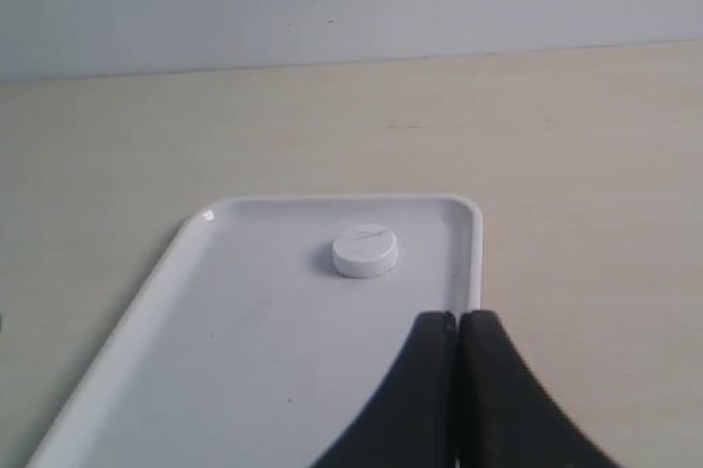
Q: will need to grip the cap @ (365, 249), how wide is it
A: 39 mm or so.
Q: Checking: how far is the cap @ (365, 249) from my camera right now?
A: I'd say 421 mm.
